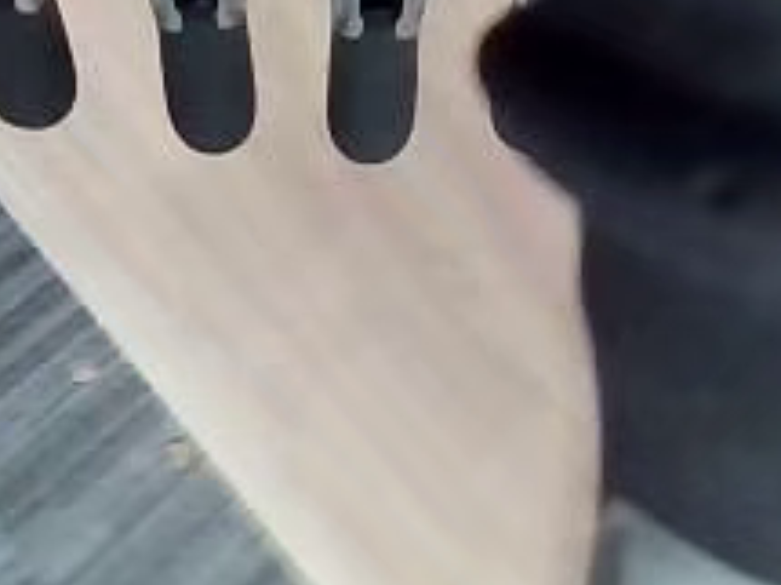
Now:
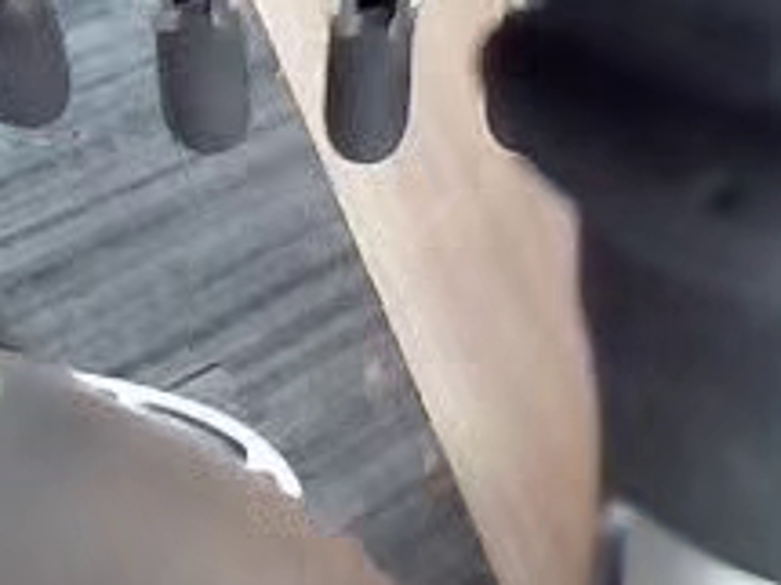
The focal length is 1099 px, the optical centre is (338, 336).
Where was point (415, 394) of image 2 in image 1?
[148, 392]
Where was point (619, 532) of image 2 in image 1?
on the gripper
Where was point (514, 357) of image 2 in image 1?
[228, 324]
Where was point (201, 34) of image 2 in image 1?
on the gripper
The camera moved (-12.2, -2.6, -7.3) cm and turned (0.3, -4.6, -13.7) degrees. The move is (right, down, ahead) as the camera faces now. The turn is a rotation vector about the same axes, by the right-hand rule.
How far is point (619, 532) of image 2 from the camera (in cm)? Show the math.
In image 1: it moves with the camera, so can't triangulate
Depth ≈ 7.7 cm
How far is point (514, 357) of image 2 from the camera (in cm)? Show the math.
In image 1: (228, 324)
Lens distortion: small
Corrected for the turn = (228, 324) rotated by (-0.3, 4.6, 13.7) degrees = (321, 315)
Disparity in x = 321 - 514 = -193 px
Pixels from centre = 321 - 338 = -17 px
Depth = (focal length × move right - pixels from centre × move ahead) / disparity = (1099 × (-12.2) - (-17) × (-7.3)) / (-193) = (-13407.8 - 124.1) / (-193) = -13531.9 / (-193) = 70.1 cm
